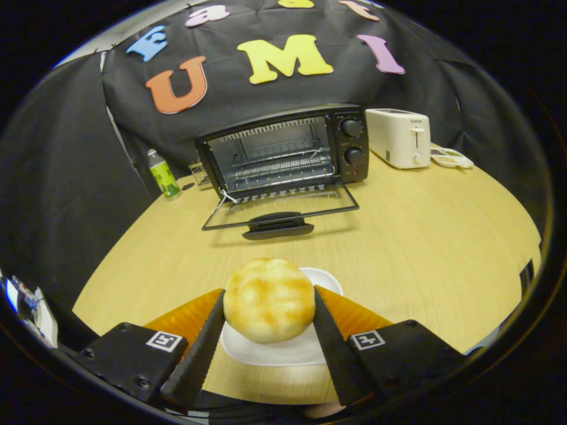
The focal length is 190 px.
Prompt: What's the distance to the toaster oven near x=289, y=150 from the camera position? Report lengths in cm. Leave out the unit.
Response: 54.1

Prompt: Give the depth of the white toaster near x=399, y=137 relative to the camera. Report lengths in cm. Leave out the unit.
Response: 35.6

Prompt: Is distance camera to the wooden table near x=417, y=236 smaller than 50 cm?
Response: Yes.

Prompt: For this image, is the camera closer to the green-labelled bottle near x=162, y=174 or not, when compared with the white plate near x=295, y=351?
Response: No.

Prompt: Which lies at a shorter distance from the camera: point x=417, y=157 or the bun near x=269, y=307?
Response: bun near x=269, y=307

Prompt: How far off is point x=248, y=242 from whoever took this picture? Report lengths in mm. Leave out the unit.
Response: 308

